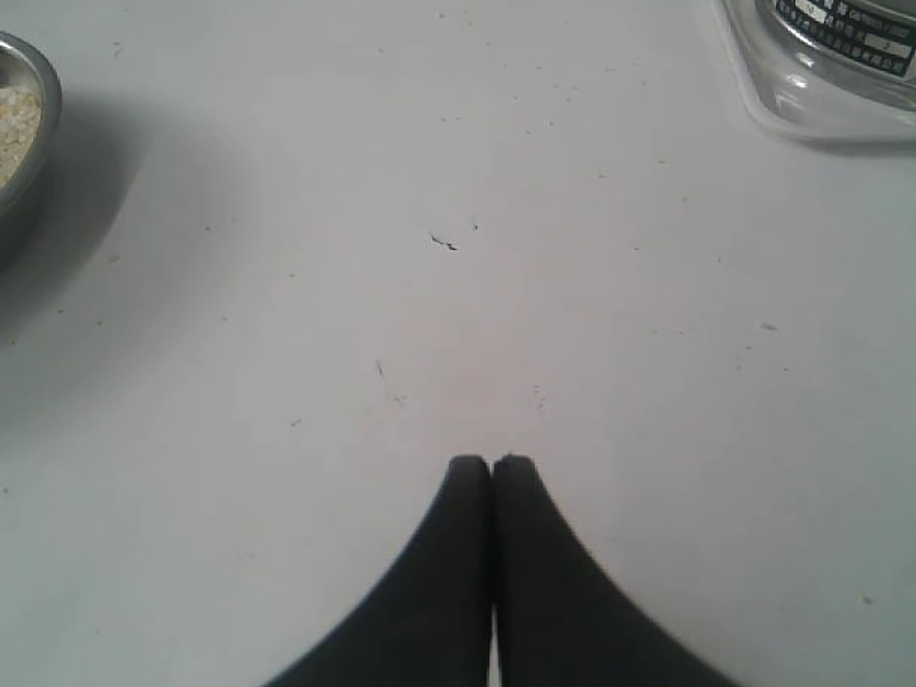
### From the camera's view, to reach the steel bowl near (24, 68), which way must the black label near (882, 44) travel horizontally?
left

### Which vertical direction in the frame moves the gripper away from the black label near (882, 44)?
down

### Would going 20cm forward leave the gripper's fingertips short of the steel bowl near (24, 68)? Write 1 for yes and 0 for no.
1

### To steer the gripper away from the steel bowl near (24, 68), which vertical direction in the image is correct?
down

